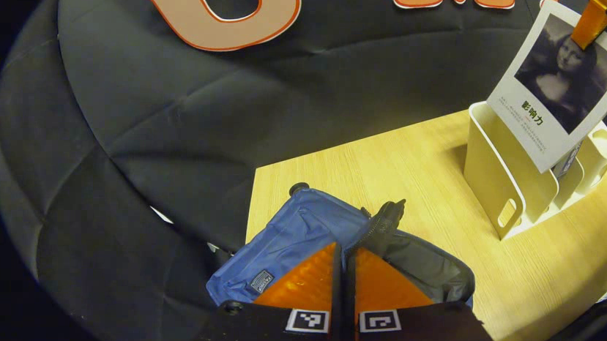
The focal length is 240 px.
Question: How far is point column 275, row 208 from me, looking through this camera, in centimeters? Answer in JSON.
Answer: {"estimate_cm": 59.4}

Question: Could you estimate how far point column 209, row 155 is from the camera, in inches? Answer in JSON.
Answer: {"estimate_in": 24.6}

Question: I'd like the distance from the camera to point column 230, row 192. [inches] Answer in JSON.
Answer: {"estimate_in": 28.6}

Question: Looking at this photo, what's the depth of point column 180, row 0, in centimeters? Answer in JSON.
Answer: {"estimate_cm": 27.5}

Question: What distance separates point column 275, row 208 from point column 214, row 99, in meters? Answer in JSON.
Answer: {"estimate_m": 0.338}

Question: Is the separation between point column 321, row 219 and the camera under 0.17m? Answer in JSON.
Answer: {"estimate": false}

